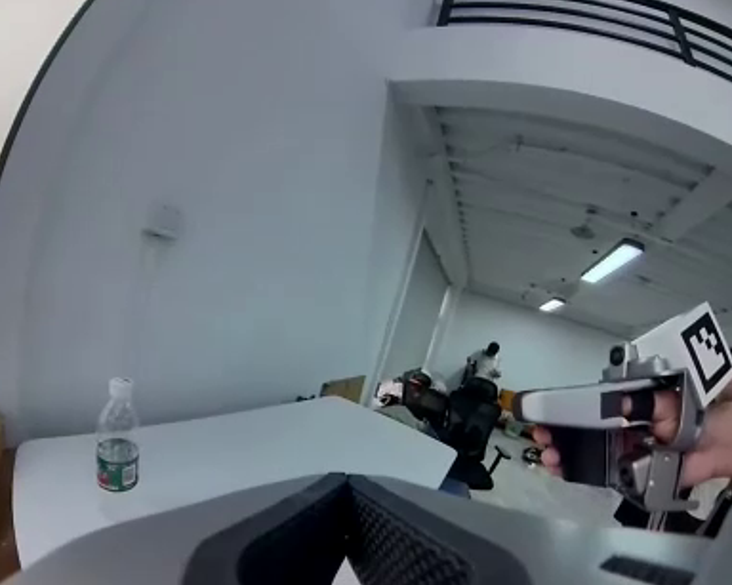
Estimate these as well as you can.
The distance from the camera to pixel column 454, row 328 is 5.70 m.
Between pixel column 426, row 271 and pixel column 576, row 220, the greater distance from the camera belongs to pixel column 426, row 271.
The direct distance between pixel column 576, row 220 and pixel column 454, row 328 works out to 3.44 m.
In camera coordinates, pixel column 288, row 187 has a depth of 0.97 m.
The distance between the lens and pixel column 387, row 397 is 3.03 m.
Seen from the camera, pixel column 582, row 353 lies at a depth of 4.89 m.
